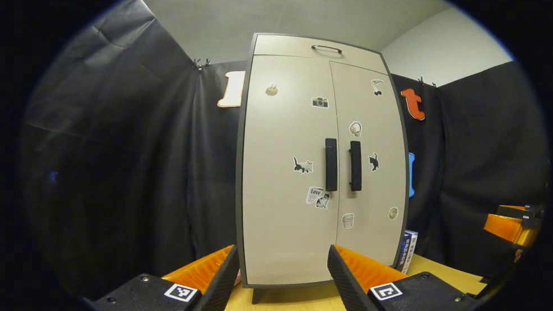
The scene depth at the small handle at pixel column 327, row 49 is 495 millimeters.
Going straight from the small handle at pixel column 327, row 49 to the shoe cabinet at pixel column 316, row 172 covers 477 millimeters.
The 3D distance between the surface at column 368, row 122 and the surface at column 171, row 157 comes to 854 millimeters.
